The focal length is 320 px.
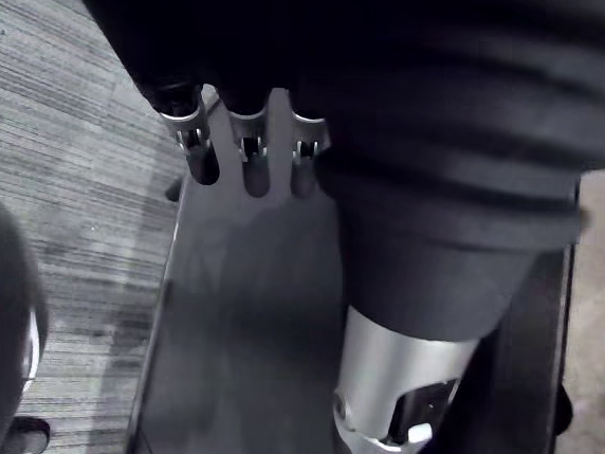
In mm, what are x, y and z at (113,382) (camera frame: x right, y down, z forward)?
(-344, 284, 589)

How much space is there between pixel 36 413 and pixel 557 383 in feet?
2.385

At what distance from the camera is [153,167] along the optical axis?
2.097 ft

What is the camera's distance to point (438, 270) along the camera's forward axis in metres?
0.059

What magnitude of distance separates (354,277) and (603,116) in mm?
51

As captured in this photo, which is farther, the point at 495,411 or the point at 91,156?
the point at 91,156

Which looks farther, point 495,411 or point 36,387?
point 36,387

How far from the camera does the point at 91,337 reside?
574 millimetres

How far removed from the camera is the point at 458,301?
61mm

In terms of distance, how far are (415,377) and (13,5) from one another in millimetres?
779

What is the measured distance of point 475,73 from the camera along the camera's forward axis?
4.5cm

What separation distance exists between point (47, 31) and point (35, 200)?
284 millimetres

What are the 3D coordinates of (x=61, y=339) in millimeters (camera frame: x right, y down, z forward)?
(-406, 190, 551)

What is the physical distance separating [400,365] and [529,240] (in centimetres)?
3.8

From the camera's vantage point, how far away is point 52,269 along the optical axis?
0.549 metres

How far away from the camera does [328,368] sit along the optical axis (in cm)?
14.7

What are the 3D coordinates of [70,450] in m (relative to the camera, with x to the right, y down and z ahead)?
(-0.400, 0.385, 0.551)

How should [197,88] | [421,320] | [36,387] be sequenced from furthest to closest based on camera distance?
[36,387] → [197,88] → [421,320]

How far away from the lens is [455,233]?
5.4 centimetres

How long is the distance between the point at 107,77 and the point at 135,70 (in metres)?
0.642

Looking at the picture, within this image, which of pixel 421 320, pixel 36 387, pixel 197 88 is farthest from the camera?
pixel 36 387

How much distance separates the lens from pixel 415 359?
0.068 metres

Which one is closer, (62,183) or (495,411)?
(495,411)
